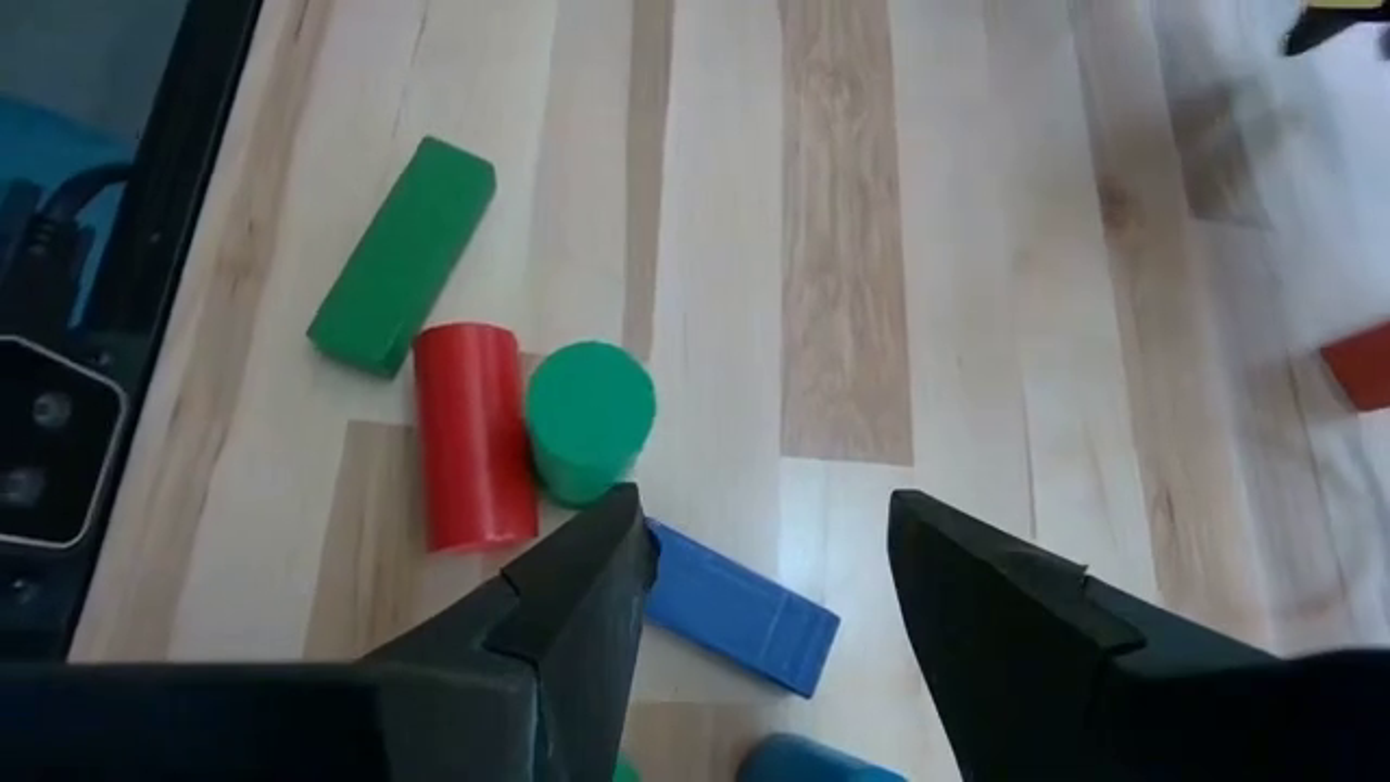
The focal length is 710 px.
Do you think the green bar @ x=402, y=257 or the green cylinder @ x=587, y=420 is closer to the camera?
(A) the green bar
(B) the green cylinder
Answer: B
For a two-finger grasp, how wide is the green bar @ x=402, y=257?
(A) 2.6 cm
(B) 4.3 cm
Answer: A
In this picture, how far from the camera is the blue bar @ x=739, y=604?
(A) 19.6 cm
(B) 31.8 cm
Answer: A
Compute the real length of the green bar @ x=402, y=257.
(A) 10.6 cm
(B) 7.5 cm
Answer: B
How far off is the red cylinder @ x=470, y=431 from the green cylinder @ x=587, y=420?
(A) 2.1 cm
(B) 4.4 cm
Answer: B
